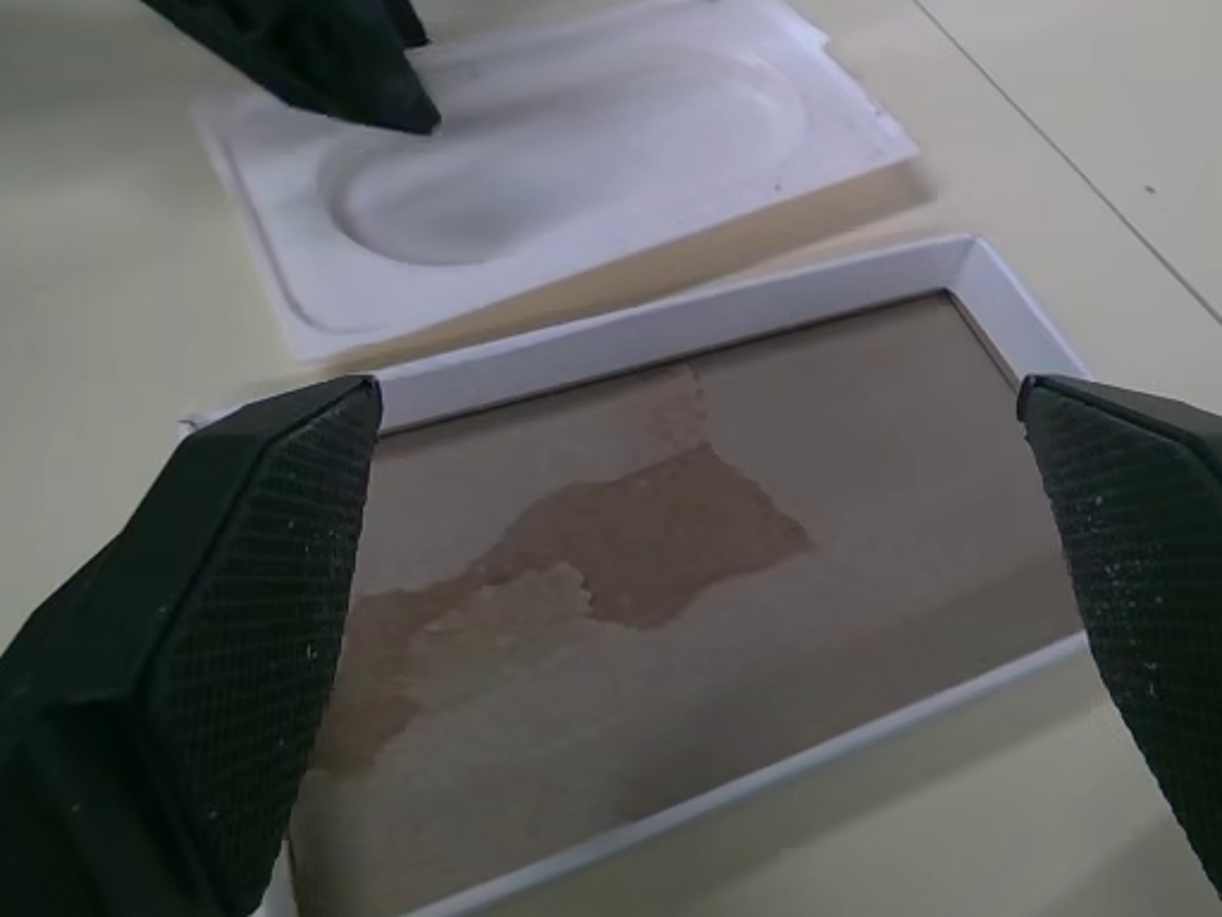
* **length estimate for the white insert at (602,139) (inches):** 6.8
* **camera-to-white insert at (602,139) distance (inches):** 10.1
